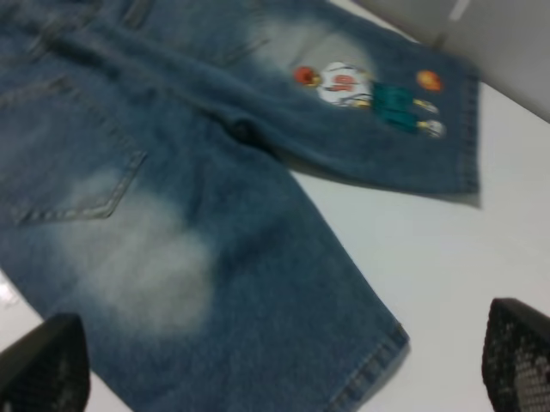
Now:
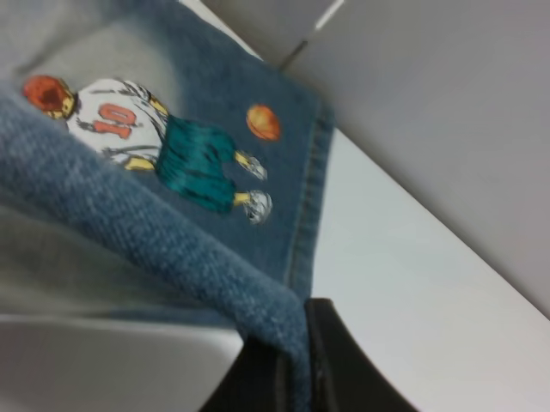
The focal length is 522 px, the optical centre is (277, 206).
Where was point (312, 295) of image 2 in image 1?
[479, 181]
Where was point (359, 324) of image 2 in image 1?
[517, 200]
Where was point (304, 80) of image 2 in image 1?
[453, 54]
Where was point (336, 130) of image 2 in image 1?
[481, 82]
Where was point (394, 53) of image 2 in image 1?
[514, 16]
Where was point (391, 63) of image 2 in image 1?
[513, 24]
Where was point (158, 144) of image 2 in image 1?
[370, 93]
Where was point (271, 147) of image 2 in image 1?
[437, 94]
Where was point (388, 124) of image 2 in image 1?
[519, 70]
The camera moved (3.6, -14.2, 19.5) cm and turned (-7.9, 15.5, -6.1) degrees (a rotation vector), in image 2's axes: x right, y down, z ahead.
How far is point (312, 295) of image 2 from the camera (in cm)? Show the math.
Same point in image 1: (479, 181)
Lens distortion: small
Without the rotation = (479, 181) rotated by (7.9, -15.5, 6.1) degrees = (335, 125)
Disparity in y = 125 − 295 = -170 px
Pixels from centre = 125 − 206 = -81 px
Depth = (focal length × move down − pixels from centre × move ahead) / disparity = (522 × (-14.2) − (-81) × 19.5) / (-170) = (-7412.4 − (-1579.5)) / (-170) = -5832.9 / (-170) = 34.3 cm
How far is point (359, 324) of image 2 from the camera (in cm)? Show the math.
Same point in image 1: (517, 200)
Lens distortion: small
Without the rotation = (517, 200) rotated by (7.9, -15.5, 6.1) degrees = (366, 147)
Disparity in y = 147 − 324 = -177 px
Pixels from centre = 147 − 206 = -59 px
Depth = (focal length × move down − pixels from centre × move ahead) / disparity = (522 × (-14.2) − (-59) × 19.5) / (-177) = (-7412.4 − (-1150.5)) / (-177) = -6261.9 / (-177) = 35.4 cm
